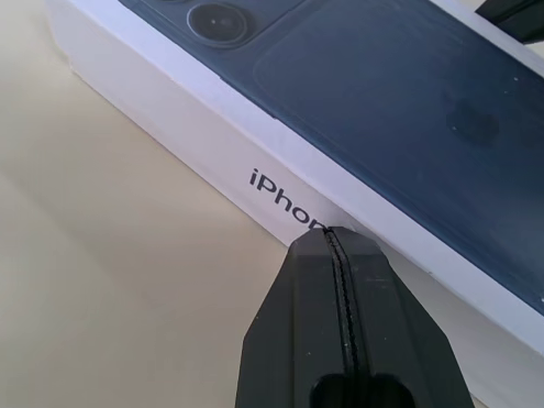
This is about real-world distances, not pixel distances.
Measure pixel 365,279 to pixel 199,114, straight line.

The segment joining pixel 365,279 and pixel 199,114 has a length of 2.2 in.

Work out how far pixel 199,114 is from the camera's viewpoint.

Pixel 199,114 sits 4.0 in from the camera.

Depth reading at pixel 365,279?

In camera coordinates, pixel 365,279 has a depth of 2.8 in.

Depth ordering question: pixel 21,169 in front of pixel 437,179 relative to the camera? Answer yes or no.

no

